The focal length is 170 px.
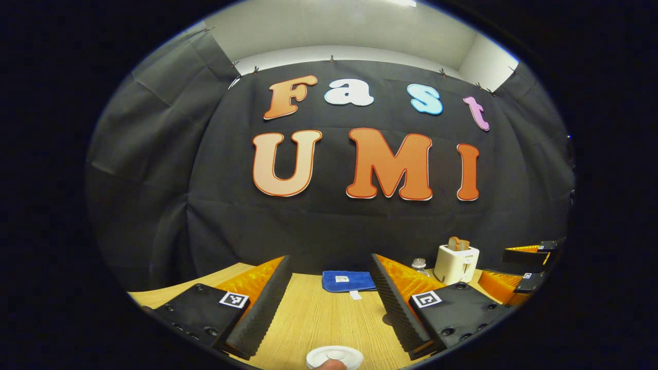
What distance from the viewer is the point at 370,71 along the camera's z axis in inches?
25.15

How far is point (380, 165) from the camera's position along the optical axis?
0.58 m

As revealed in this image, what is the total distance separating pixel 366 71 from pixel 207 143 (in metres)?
0.90

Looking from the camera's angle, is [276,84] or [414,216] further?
[276,84]

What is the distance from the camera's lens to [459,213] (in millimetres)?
524

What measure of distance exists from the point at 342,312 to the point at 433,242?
0.46 meters

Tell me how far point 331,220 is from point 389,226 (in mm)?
220

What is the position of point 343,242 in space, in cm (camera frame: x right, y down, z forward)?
(5.0, 23.4, 59.4)

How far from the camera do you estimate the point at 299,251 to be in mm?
603

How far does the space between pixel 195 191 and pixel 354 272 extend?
2.639 ft

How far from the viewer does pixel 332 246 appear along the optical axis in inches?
23.50

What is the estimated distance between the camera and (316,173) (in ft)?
1.98

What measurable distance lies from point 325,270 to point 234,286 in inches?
24.25

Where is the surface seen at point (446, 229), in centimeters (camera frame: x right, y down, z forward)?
(48.2, 19.5, 53.1)

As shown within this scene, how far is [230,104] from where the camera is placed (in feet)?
2.13

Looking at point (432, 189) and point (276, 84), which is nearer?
point (432, 189)

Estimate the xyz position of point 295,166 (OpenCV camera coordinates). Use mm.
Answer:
(-132, -93, 612)

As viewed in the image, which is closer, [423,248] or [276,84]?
[423,248]

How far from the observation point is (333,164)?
1.973 ft

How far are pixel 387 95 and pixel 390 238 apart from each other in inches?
27.82

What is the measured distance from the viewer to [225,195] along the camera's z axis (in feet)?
1.99
